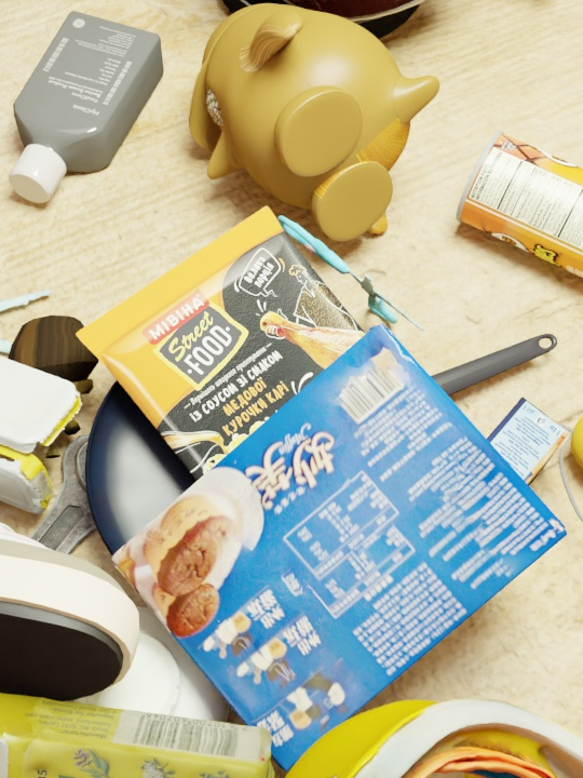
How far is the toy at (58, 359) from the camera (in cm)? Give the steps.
Opposite edges: (11, 345), (91, 388)
True span parallel to the image plane ≈ 6.4 cm
Span in pixels = √((91 − 11)² + (388 − 345)²) = 91 px
Focal length ≈ 990 px
Depth = focal length × true span / span in pixels = 990 × 6.4 / 91 = 69.6 cm
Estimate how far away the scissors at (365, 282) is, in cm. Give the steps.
Opposite edges: (280, 215), (396, 322)
True span parallel to the image plane ≈ 11.1 cm
Span in pixels = √((396 − 280)² + (322 − 215)²) = 158 px
Depth = focal length × true span / span in pixels = 990 × 11.1 / 158 = 69.6 cm
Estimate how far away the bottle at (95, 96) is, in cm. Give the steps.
Opposite edges: (129, 26), (25, 200)
True span parallel to the image plane ≈ 16.7 cm
Span in pixels = √((129 − 25)² + (200 − 26)²) = 203 px
Depth = focal length × true span / span in pixels = 990 × 16.7 / 203 = 81.4 cm
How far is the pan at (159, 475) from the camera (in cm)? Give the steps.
Opposite edges: (104, 544), (556, 338)
True span parallel to the image plane ≈ 34.1 cm
Span in pixels = √((556 − 104)² + (544 − 338)²) = 497 px
Depth = focal length × true span / span in pixels = 990 × 34.1 / 497 = 67.9 cm
